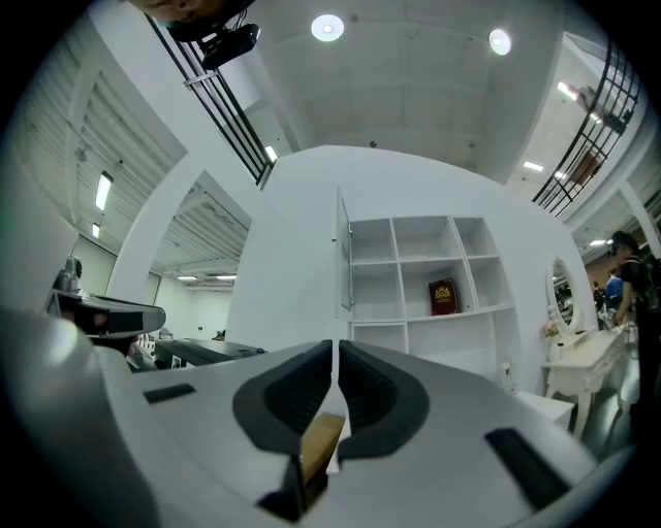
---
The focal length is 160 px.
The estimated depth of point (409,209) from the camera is 4.2 feet.
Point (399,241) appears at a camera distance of 3.8 feet.
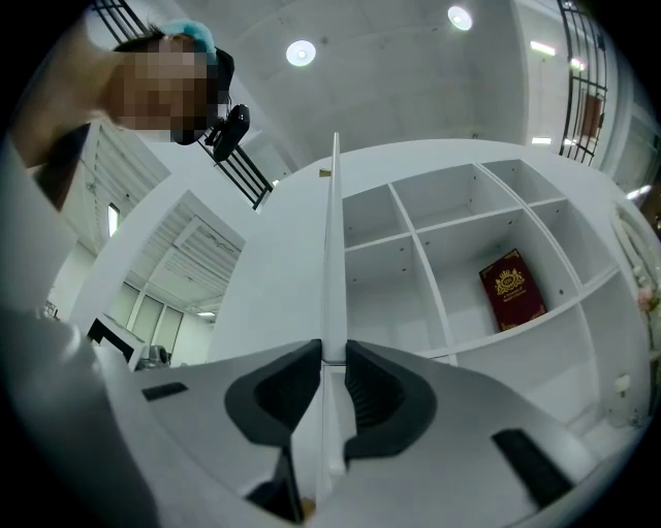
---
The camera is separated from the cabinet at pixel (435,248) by 1.5 feet.
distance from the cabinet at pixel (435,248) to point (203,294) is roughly 16.1 feet
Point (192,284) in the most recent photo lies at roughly 9.8 feet from the camera.
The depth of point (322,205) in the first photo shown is 5.1 feet.
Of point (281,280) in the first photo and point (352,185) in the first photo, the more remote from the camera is point (352,185) in the first photo.
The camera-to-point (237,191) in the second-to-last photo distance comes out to 4.8 feet.
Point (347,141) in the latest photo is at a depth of 12.1 feet.
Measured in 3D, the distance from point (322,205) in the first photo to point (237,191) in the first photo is 3.2 feet.
